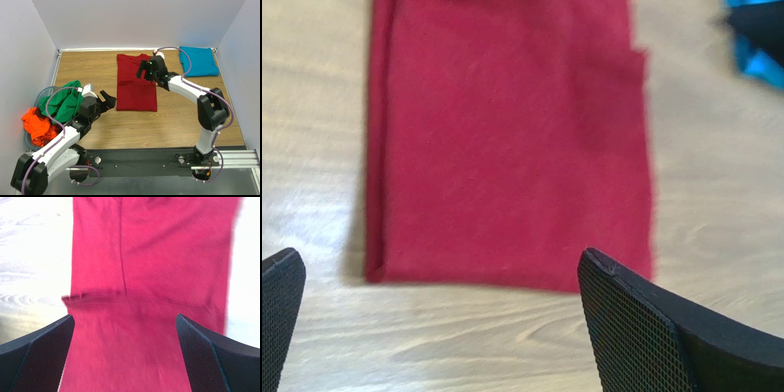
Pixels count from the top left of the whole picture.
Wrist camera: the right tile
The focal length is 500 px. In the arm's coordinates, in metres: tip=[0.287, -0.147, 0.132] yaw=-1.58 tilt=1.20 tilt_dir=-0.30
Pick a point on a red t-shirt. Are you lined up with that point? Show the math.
Red t-shirt: at (507, 123)
Where the gripper would land if it went straight down: (304, 282)
Gap right in the image ~ 0.129 m
Gap up in the image ~ 0.110 m
Image right, in the arm's axes = (cos(yaw), sin(yaw)) = (cos(-1.58), sin(-1.58)) = (-0.009, -1.000)
Image up, in the arm's axes = (-sin(yaw), cos(yaw)) = (1.000, -0.009)
Move = gap right * image right + gap up * image up = 0.129 * (-0.009, -1.000) + 0.110 * (1.000, -0.009) = (0.109, -0.130) m
New position = tip + move = (0.287, -0.147) + (0.109, -0.130) = (0.396, -0.277) m
Distance to move = sqrt(0.109**2 + (-0.130)**2) = 0.170 m
Lined up (within 0.02 m)? 0.170 >= 0.02, so no
